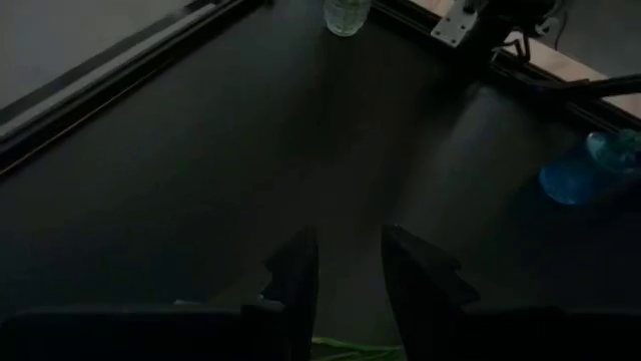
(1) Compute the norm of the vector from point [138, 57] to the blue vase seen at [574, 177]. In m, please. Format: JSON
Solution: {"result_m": 0.597}
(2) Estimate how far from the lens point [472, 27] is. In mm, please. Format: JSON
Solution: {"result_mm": 525}
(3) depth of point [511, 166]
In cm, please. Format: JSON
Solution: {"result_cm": 46.3}
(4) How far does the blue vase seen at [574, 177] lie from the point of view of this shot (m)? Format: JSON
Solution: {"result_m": 0.416}
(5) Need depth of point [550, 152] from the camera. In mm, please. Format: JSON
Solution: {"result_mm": 487}
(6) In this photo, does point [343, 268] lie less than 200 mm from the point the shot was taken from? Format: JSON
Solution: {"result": false}
